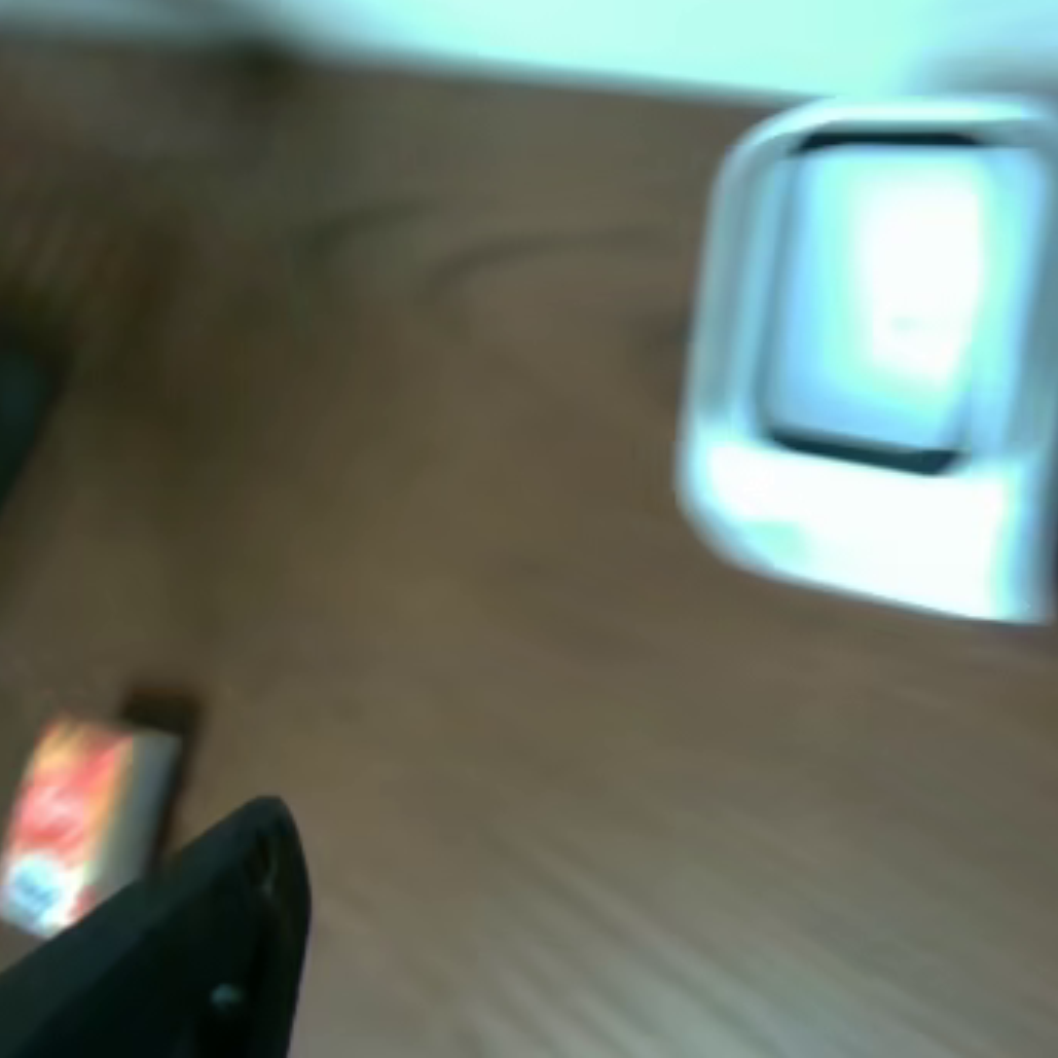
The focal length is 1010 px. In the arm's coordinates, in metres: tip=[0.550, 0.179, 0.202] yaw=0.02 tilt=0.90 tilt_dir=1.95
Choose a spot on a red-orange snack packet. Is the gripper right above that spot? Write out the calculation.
Red-orange snack packet: at (97, 775)
Going straight down, the gripper lands at: (977, 896)
Offset right in the picture ≈ -0.316 m
Offset up in the picture ≈ 0.042 m
Picture right, in the arm's axes = (cos(yaw), sin(yaw)) = (cos(0.02), sin(0.02)) = (1.000, 0.020)
Picture up, in the arm's axes = (-sin(yaw), cos(yaw)) = (-0.020, 1.000)
Move = offset right * picture right + offset up * picture up = -0.316 * (1.000, 0.020) + 0.042 * (-0.020, 1.000) = (-0.317, 0.036) m
New position = tip + move = (0.550, 0.179) + (-0.317, 0.036) = (0.233, 0.215) m
Length of the move = sqrt((-0.317)^2 + 0.036^2) = 0.319 m
Lined up (within 0.02 m)? 0.319 >= 0.02, so no
